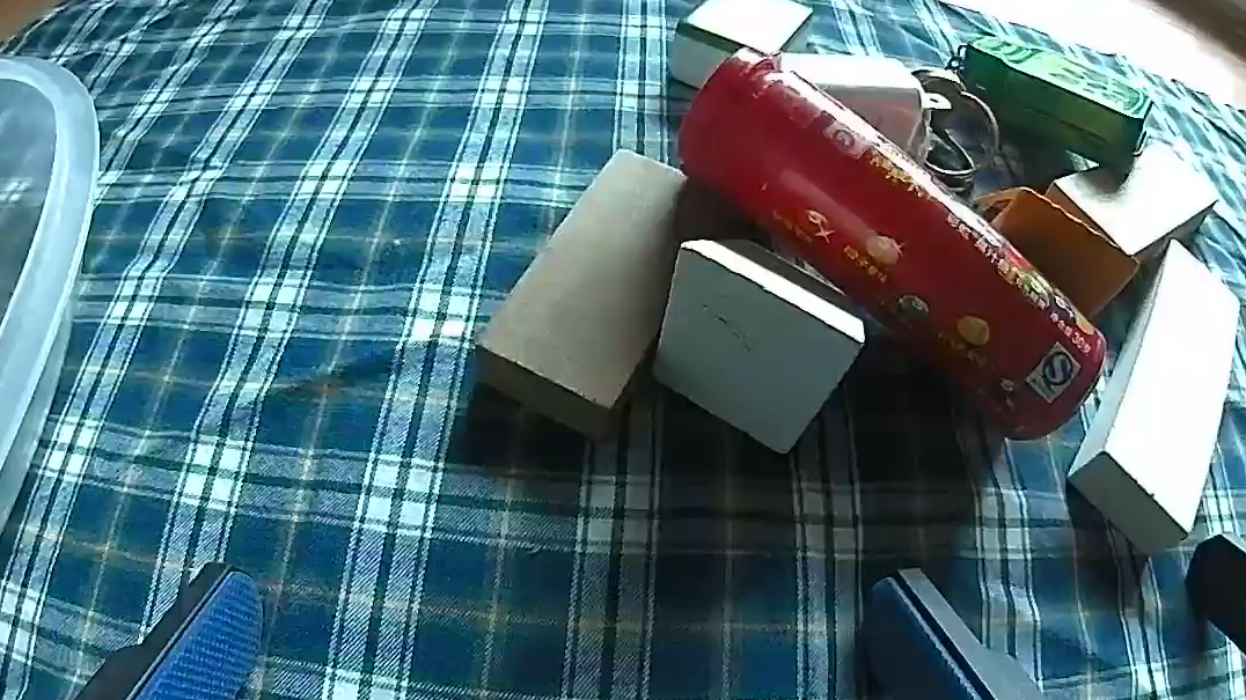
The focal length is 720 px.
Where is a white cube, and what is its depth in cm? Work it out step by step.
Location: (752, 350)
Edges: (670, 290), (834, 390)
Size in pixels = sqrt((834 - 670)^2 + (390 - 290)^2) = 192 px
Actual size ≈ 3.2 cm
Distance from the camera = focal length * actual size / size in pixels = 720 * 3.2 / 192 = 12.0 cm
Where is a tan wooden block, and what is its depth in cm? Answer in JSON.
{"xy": [584, 292], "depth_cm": 13.8}
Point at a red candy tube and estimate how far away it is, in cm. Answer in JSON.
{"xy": [891, 251], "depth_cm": 11.5}
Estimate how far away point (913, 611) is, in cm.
9.3
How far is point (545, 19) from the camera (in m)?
0.218
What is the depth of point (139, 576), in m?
0.119
